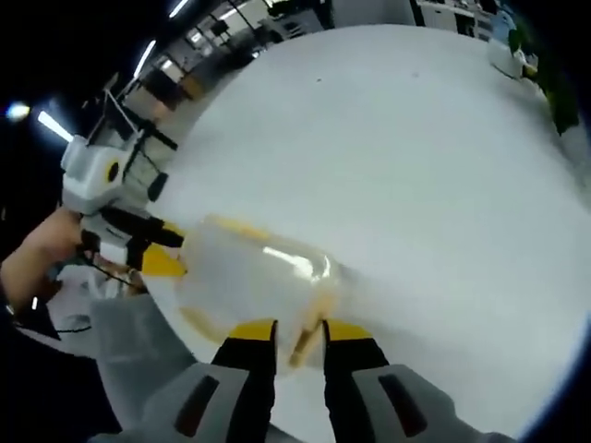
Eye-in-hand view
- sensor-to-point at (382, 306) distance: 16cm
- depth reading for the point at (374, 252): 19cm
- distance from camera to the point at (147, 214): 20cm
- nearest to cam (the point at (436, 221)|the point at (152, 283)): the point at (436, 221)
- the point at (203, 90) depth (from camera): 319cm
- distance between the point at (203, 90) and the point at (152, 283): 462cm
- camera-to-point at (439, 245) distance: 16cm
